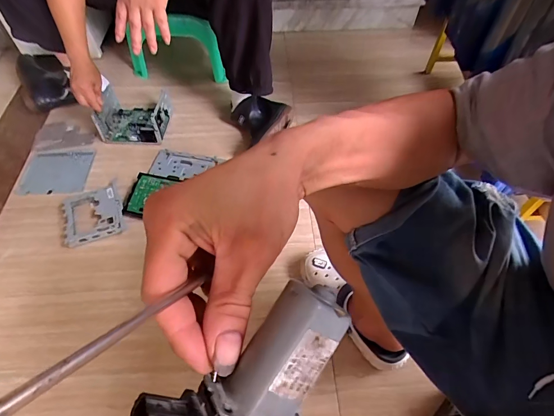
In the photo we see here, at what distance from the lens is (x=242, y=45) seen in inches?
27.36

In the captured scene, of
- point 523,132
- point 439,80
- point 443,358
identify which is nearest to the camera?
point 523,132

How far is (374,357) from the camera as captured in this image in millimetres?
643

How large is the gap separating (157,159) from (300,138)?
2.549 ft

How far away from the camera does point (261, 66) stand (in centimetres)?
75.3

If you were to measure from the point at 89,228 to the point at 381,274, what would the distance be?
0.73 metres

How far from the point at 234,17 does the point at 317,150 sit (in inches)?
20.24

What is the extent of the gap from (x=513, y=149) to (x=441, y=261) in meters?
0.14

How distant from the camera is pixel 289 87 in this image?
1.04 metres

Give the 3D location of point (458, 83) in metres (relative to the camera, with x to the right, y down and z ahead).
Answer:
(0.630, -0.432, 1.191)

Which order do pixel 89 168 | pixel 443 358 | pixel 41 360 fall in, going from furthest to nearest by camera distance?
pixel 89 168, pixel 41 360, pixel 443 358

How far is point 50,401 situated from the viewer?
0.62m

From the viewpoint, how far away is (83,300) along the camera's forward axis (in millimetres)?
724

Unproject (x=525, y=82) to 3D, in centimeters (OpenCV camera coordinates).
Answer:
(18.8, -9.5, 25.9)

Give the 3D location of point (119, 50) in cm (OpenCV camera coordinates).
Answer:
(-49.3, -49.5, 107.7)

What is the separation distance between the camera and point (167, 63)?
3.932 ft

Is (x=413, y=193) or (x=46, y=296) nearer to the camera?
(x=413, y=193)

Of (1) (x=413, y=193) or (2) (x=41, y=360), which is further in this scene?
(2) (x=41, y=360)

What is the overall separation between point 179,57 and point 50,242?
2.270 ft

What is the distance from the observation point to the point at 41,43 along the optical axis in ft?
2.93

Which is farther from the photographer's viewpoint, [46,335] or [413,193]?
[46,335]

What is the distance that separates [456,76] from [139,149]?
1.05 m

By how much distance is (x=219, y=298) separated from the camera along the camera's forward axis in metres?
0.18
